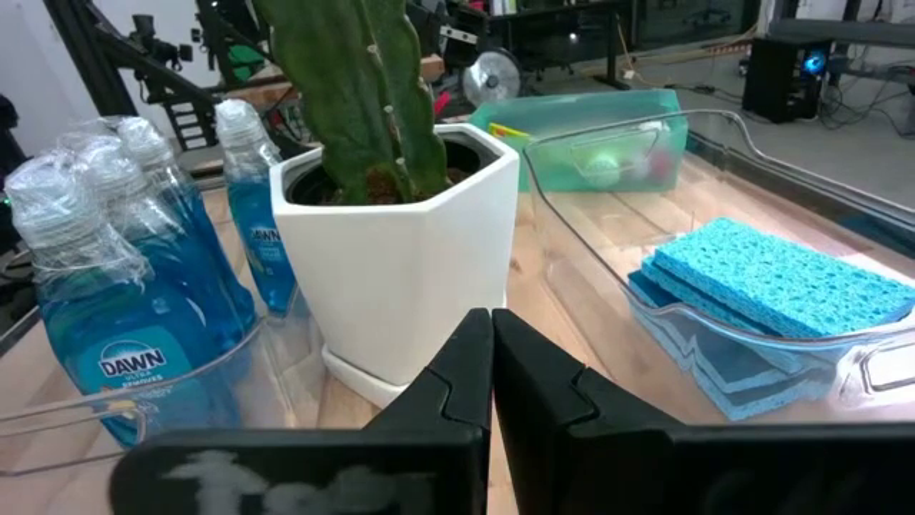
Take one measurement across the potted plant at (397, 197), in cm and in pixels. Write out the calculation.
Physical size: about 12.2 cm
Opposite edges: (273, 206), (516, 190)
Size in pixels = sqrt((516 - 273)^2 + (206 - 190)^2) = 244 px
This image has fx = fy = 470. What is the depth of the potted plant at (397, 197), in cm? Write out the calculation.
Distance = focal length * physical size / size in pixels = 470 * 12.2 / 244 = 23.5 cm
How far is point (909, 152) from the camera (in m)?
2.391
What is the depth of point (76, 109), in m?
3.096
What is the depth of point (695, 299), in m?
0.267
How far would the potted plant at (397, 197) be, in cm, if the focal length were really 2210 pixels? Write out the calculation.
Distance = focal length * physical size / size in pixels = 2210 * 12.2 / 244 = 110.5 cm
